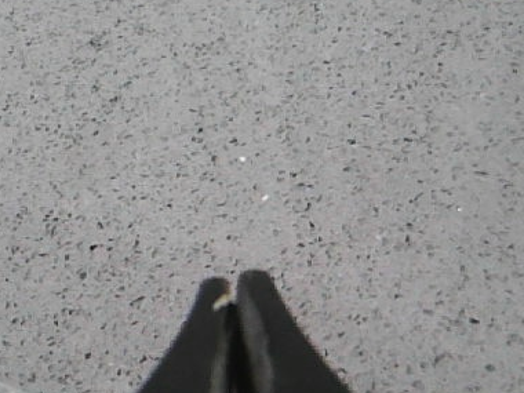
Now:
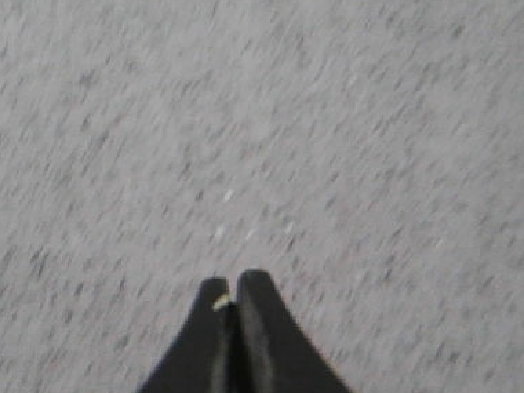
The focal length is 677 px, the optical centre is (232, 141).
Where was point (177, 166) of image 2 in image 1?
[191, 129]
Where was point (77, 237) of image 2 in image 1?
[89, 199]
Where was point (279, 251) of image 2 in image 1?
[295, 215]
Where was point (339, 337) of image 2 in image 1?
[358, 299]
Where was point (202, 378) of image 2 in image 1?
on the gripper
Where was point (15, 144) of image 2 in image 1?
[25, 105]
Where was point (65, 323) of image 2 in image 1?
[79, 281]
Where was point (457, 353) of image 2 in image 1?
[478, 317]
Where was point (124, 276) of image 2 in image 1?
[138, 237]
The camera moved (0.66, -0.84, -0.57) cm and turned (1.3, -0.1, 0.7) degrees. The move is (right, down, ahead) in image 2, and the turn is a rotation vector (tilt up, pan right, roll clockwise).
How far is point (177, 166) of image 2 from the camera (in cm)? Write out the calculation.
Same point in image 1: (191, 129)
Lens distortion: small
With the camera's turn undone = (191, 129) rotated by (-1.3, 0.1, -0.7) degrees = (192, 145)
Parallax in y = 145 - 166 = -21 px
Pixels from centre = 145 - 141 = 4 px
Depth = (focal length * move down - pixels from centre * move ahead) / parallax = (677 * (-0.84) - 4 * (-0.57)) / (-21) = (-568.68 - (-2.28)) / (-21) = -566.4 / (-21) = 27.0 cm
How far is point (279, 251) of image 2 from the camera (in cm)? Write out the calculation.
Same point in image 1: (295, 215)
Lens distortion: small
With the camera's turn undone = (295, 215) rotated by (-1.3, 0.1, -0.7) degrees = (297, 230)
Parallax in y = 230 - 251 = -21 px
Pixels from centre = 230 - 141 = 89 px
Depth = (focal length * move down - pixels from centre * move ahead) / parallax = (677 * (-0.84) - 89 * (-0.57)) / (-21) = (-568.68 - (-50.73)) / (-21) = -517.95 / (-21) = 24.7 cm
